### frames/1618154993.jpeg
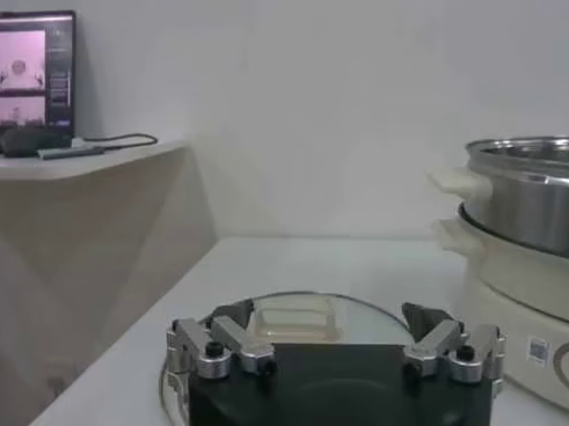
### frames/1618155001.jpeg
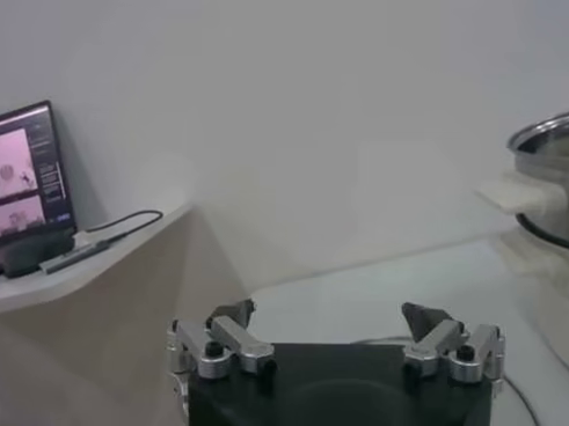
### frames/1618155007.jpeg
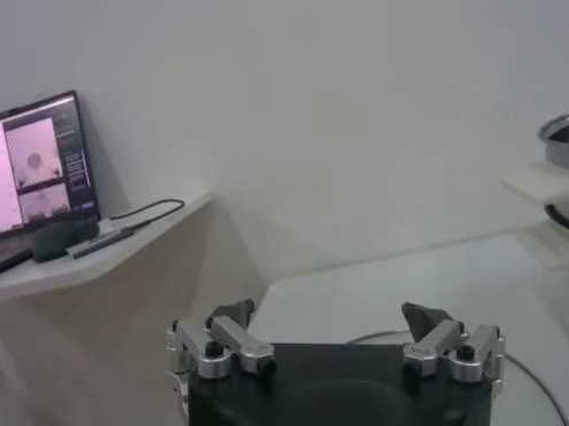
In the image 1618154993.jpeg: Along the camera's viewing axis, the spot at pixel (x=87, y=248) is 37.1 in out.
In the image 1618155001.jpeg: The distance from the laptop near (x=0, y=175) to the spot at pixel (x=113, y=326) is 15.2 in.
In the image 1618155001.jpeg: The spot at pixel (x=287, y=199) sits 28.5 in from the camera.
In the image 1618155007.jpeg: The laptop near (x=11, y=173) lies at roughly 32.3 in from the camera.
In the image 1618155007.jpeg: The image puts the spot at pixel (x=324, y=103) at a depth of 26.5 in.
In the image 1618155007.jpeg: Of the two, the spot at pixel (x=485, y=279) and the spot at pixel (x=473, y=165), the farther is the spot at pixel (x=473, y=165).
